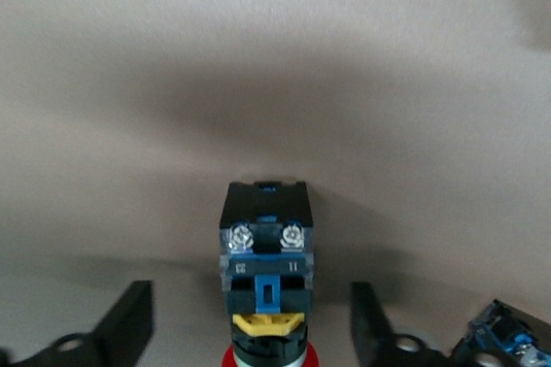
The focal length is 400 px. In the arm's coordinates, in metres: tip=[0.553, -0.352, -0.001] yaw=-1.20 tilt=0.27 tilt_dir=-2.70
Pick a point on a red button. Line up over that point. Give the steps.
Red button: at (265, 290)
Spot straight below the gripper: (252, 295)
Gap right in the image ≈ 0.006 m
Gap up in the image ≈ 0.022 m
Image right, in the arm's axes = (cos(yaw), sin(yaw)) = (cos(-1.20), sin(-1.20)) = (0.362, -0.932)
Image up, in the arm's axes = (-sin(yaw), cos(yaw)) = (0.932, 0.362)
Move = gap right × image right + gap up × image up = 0.006 × (0.362, -0.932) + 0.022 × (0.932, 0.362) = (0.023, 0.002) m
New position = tip + move = (0.553, -0.352) + (0.023, 0.002) = (0.576, -0.350) m
Distance to move = √(0.023² + 0.002²) = 0.023 m
Lined up before moving (within 0.02 m)? 0.023 ≥ 0.02, so no
